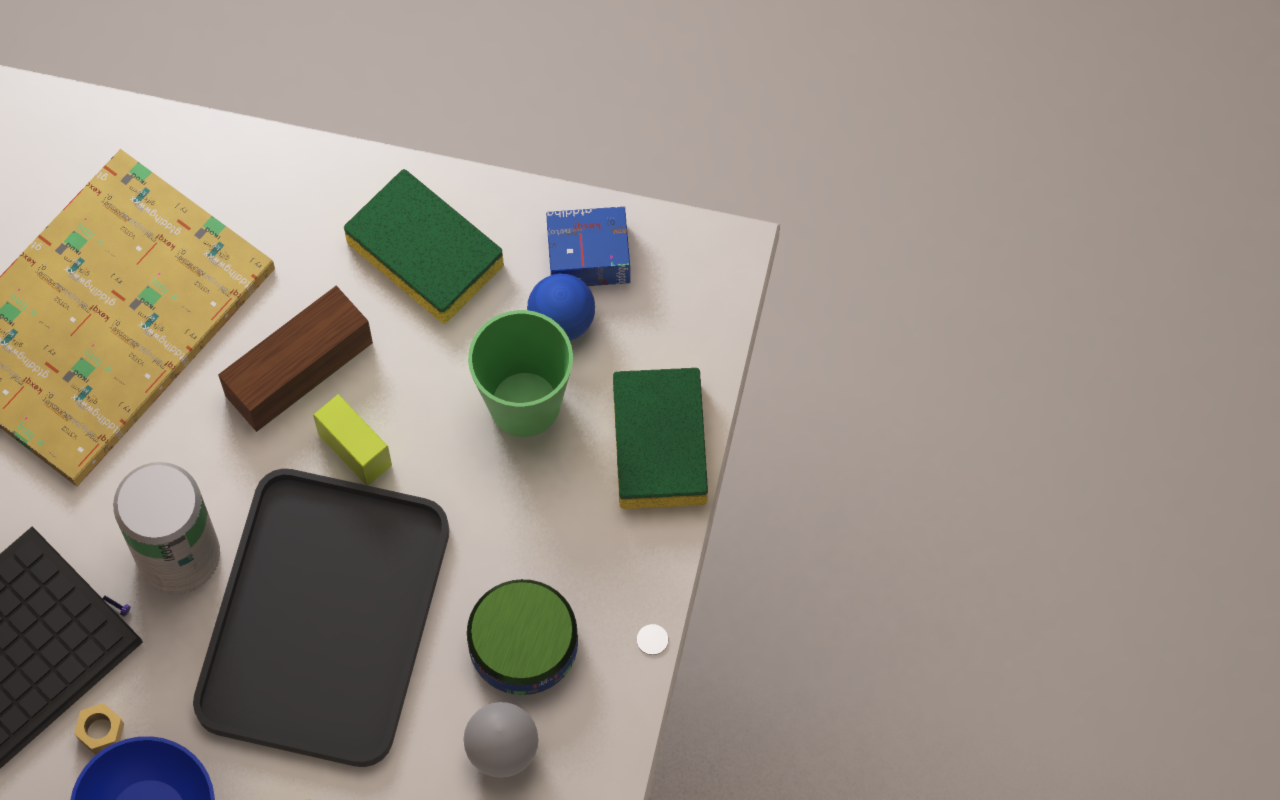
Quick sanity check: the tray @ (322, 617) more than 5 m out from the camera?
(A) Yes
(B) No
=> (B) No
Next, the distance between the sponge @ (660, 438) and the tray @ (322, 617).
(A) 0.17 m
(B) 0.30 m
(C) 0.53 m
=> (B) 0.30 m
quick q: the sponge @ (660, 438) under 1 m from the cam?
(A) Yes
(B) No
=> (B) No
